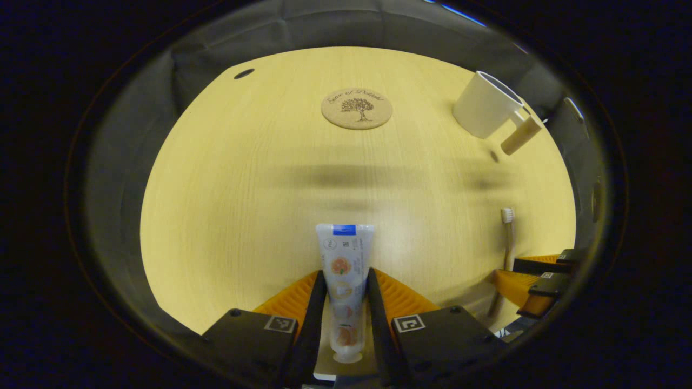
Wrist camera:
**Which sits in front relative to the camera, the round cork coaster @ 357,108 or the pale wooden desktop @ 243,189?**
The pale wooden desktop

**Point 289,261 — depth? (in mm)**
152 mm

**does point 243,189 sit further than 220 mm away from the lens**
No

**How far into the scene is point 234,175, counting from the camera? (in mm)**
178 mm

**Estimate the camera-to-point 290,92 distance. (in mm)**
230 mm

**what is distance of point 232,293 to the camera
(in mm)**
138 mm

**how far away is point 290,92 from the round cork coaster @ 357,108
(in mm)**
126 mm

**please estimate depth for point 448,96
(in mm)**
243 mm

